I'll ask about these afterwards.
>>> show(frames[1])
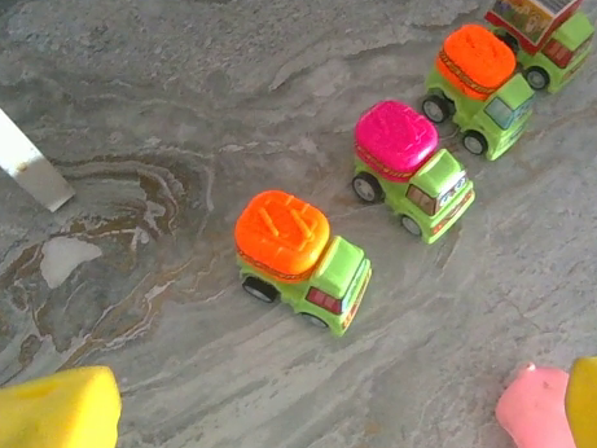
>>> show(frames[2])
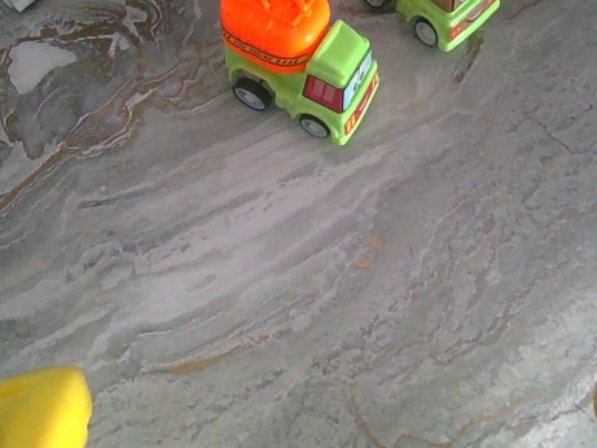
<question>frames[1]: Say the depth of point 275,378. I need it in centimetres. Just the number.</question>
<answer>18.3</answer>
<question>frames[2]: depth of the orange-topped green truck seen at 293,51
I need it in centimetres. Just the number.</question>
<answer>13.8</answer>
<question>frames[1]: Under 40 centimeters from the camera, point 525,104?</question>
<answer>yep</answer>
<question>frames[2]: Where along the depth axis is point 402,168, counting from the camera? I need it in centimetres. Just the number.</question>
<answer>16.4</answer>
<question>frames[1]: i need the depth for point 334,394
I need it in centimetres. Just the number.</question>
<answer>18.2</answer>
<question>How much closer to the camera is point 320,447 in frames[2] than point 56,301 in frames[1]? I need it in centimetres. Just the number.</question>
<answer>4.7</answer>
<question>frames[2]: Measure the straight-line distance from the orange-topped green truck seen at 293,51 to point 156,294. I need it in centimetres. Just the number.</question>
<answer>8.1</answer>
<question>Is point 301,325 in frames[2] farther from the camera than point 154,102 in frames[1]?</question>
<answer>nope</answer>
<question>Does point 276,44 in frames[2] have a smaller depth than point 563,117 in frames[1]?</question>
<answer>yep</answer>
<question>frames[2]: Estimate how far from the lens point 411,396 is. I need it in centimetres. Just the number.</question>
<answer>14.7</answer>
